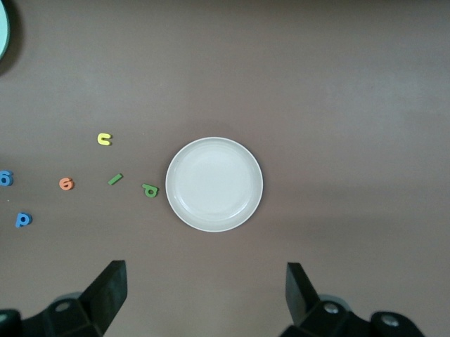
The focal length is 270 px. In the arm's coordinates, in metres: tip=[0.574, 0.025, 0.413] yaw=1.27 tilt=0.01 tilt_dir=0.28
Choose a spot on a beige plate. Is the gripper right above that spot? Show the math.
Beige plate: at (214, 184)
Where the gripper would land: (218, 173)
Error right in the image ≈ -0.011 m
Error up in the image ≈ -0.023 m
Image right, in the arm's axes = (cos(yaw), sin(yaw)) = (cos(1.27), sin(1.27)) = (0.296, 0.955)
Image up, in the arm's axes = (-sin(yaw), cos(yaw)) = (-0.955, 0.296)
Move = error right · image right + error up · image up = -0.011 · (0.296, 0.955) + (-0.023) · (-0.955, 0.296) = (0.019, -0.017) m
New position = tip + move = (0.574, 0.025) + (0.019, -0.017) = (0.593, 0.008) m
Distance to move = √(0.019² + (-0.017)²) = 0.025 m
Lined up (within 0.02 m)? 0.025 ≥ 0.02, so no
